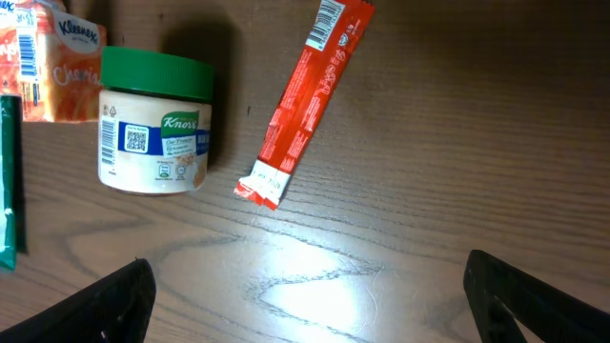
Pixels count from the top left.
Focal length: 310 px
how far is the red packet at pixel (287, 130) in front of gripper along the direction its pointing
Answer in cm. Reply in plain English.
Answer: 13.1 centimetres along the approach axis.
Check whether the jar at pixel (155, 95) sits less than 8.8 centimetres away from the jaw tips.
Answer: no
Compute the x-y correction (gripper frame, no approach) needed to point the gripper at the barcode at pixel (109, 124). Answer in cm. Reply in plain English.
Answer: 11.0 centimetres left and 2.2 centimetres up.
